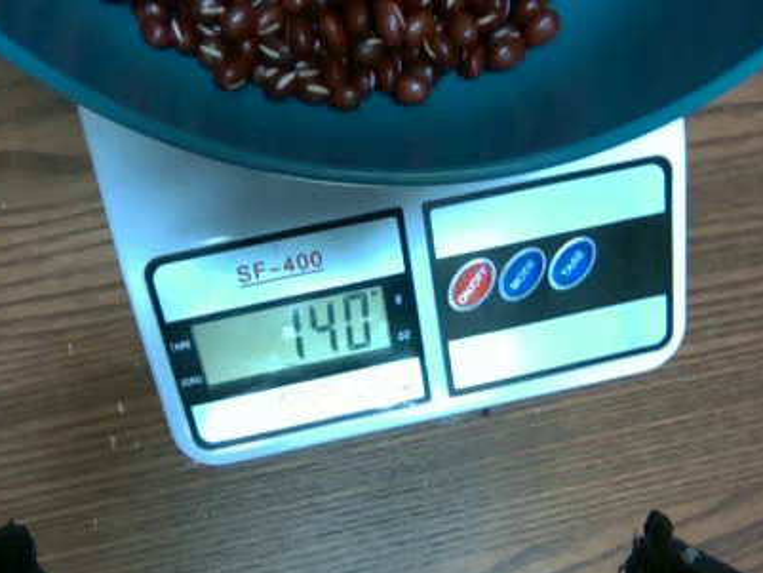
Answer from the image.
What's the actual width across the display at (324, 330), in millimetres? About 17 millimetres, judging by the image.
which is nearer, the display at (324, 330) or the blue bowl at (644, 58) It looks like the blue bowl is nearer.
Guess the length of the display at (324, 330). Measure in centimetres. 5.2 centimetres.
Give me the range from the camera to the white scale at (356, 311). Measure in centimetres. It's 17.1 centimetres away.
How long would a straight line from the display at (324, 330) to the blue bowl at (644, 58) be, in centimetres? It comes to 9.9 centimetres.
